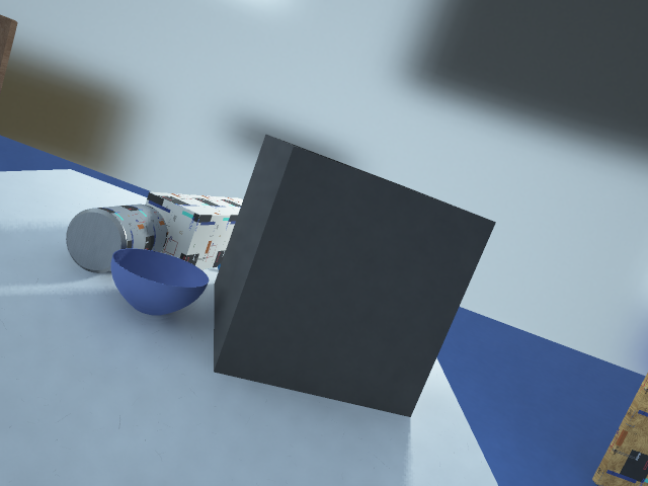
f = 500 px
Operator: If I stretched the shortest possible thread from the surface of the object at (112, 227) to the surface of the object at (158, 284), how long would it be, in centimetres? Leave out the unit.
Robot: 1.3
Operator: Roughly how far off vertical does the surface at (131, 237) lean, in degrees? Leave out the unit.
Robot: 26
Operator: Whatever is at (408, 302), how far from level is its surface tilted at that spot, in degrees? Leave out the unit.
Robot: 90
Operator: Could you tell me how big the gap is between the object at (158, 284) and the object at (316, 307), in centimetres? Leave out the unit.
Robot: 2.1
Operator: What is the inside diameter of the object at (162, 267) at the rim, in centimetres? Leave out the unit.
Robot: 9.9
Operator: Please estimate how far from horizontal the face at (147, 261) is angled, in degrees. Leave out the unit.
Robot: 73
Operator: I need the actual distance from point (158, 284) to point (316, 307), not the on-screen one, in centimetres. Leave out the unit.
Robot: 15.5
